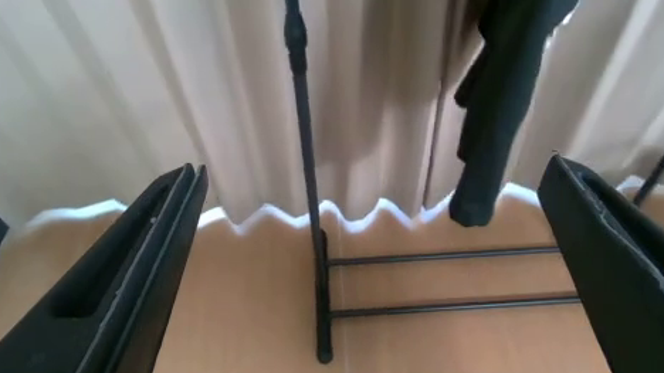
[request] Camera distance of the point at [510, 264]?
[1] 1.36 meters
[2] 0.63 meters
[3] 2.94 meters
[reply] 1
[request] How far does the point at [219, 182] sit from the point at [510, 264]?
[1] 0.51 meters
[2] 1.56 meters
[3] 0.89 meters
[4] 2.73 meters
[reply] 3
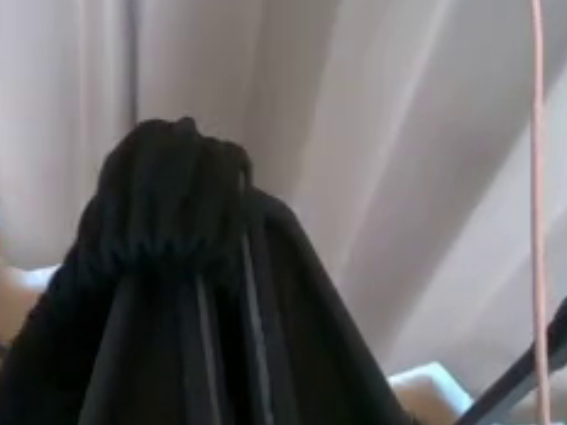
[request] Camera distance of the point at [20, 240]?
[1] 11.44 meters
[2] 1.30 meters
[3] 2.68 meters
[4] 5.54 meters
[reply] 2
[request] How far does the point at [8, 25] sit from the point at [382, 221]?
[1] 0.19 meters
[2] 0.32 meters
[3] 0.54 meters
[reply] 3
